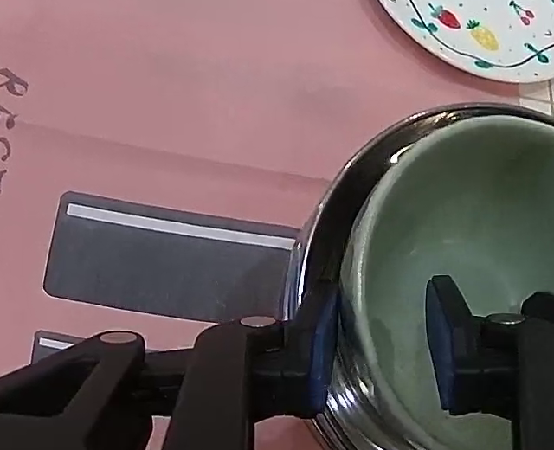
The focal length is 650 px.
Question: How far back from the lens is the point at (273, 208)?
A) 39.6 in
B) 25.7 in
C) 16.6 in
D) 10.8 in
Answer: D) 10.8 in

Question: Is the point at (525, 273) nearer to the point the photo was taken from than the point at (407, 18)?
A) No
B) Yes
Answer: B) Yes

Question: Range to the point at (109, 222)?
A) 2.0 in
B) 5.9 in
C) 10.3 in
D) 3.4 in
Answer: C) 10.3 in

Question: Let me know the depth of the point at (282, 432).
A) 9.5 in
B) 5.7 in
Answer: A) 9.5 in

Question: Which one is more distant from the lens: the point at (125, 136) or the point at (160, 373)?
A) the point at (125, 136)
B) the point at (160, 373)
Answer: A) the point at (125, 136)

